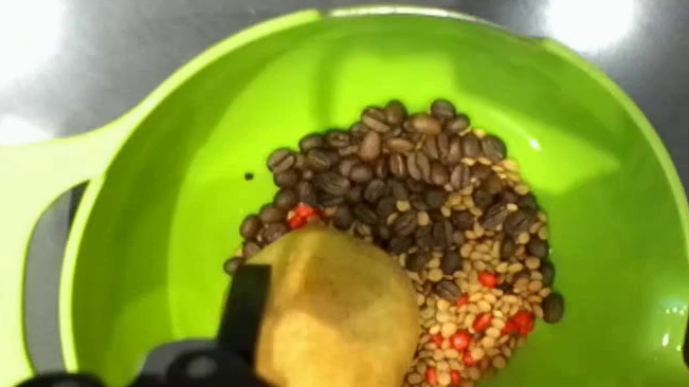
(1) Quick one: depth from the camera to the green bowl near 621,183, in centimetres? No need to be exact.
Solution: 25 cm
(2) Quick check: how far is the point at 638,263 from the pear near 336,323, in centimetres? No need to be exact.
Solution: 10 cm
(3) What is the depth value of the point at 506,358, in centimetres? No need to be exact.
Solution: 30 cm
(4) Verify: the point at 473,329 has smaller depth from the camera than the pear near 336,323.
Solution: no
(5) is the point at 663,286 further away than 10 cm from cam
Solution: yes
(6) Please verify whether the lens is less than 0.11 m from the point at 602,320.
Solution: no
